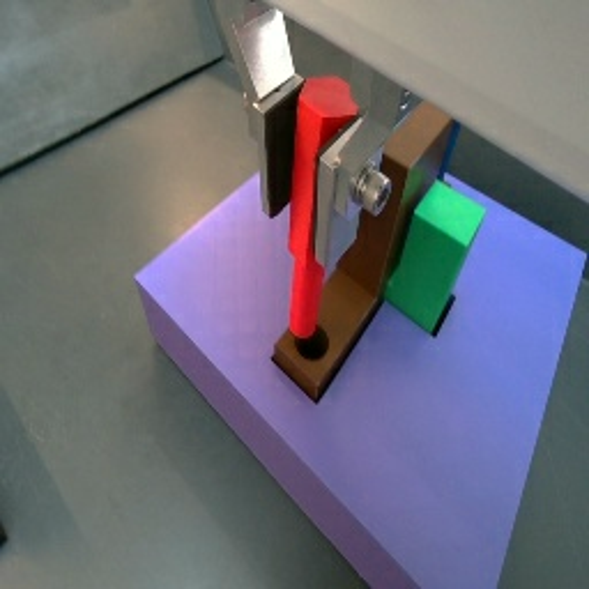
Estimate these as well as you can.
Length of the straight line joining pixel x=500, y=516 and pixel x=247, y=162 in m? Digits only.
0.327
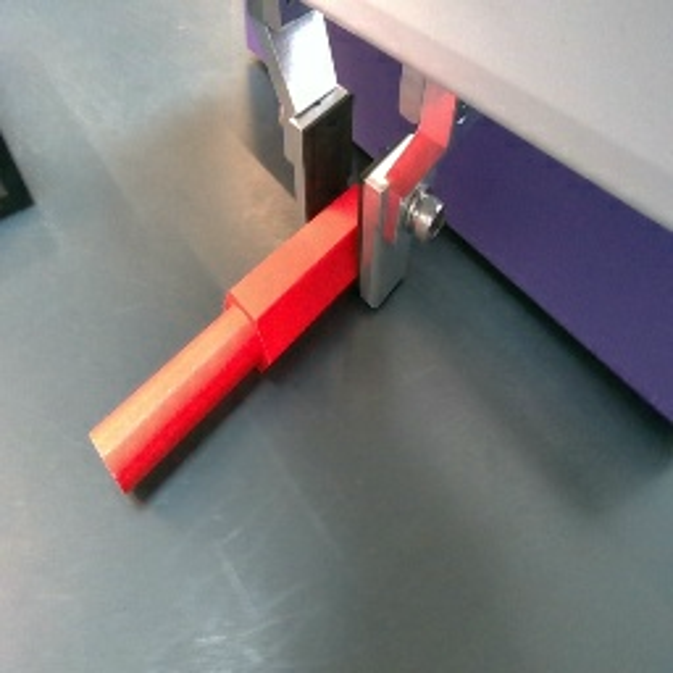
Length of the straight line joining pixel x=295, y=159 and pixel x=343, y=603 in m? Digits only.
0.106
